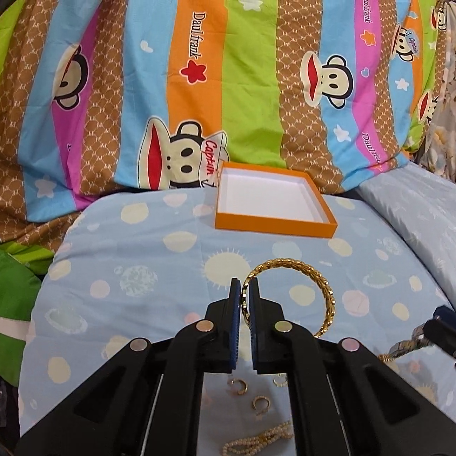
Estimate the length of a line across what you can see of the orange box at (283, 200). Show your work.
True size ≈ 21.5 cm
Edges: (217, 194), (326, 205)
Size in the image = √((326 − 217)² + (205 − 194)²) = 110 px
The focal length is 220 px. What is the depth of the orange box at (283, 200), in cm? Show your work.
Distance from the camera = focal length × true size / size in the image = 220 × 21.5 / 110 = 43.0 cm
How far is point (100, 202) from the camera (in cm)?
35.6
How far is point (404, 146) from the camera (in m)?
0.754
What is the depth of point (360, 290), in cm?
27.3
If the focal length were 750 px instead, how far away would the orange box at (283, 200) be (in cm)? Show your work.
Distance from the camera = focal length × true size / size in the image = 750 × 21.5 / 110 = 146.6 cm
